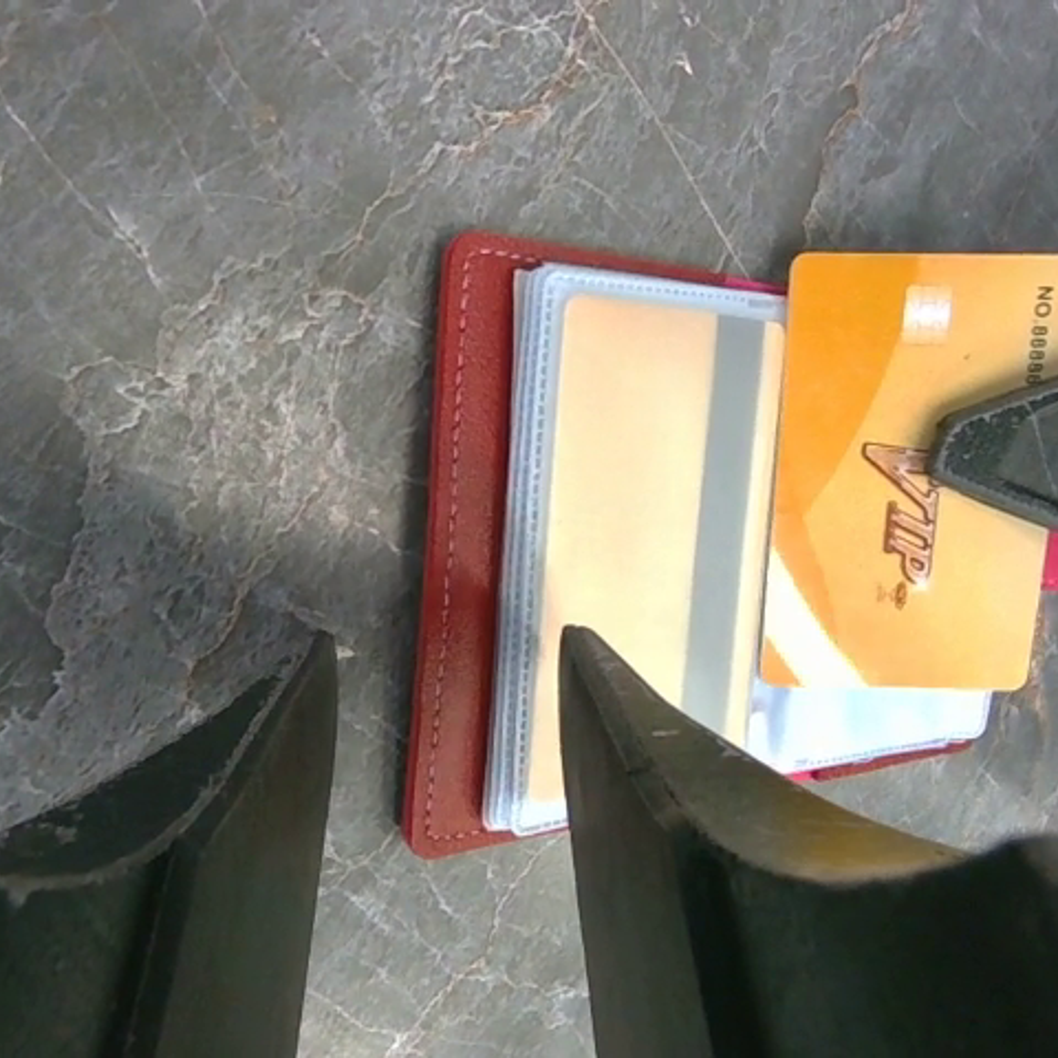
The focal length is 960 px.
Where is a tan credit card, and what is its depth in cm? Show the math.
Position in the image: (904, 571)
Edge pixels: (905, 686), (939, 255)
Apparent size = √((939 − 905)² + (686 − 255)²) = 432 px
Real size ≈ 8.4 cm
Distance = focal length × real size ÷ apparent size = 960 × 8.4 ÷ 432 = 18.7 cm
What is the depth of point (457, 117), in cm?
14.9
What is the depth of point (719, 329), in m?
0.170
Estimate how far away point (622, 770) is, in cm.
9.1
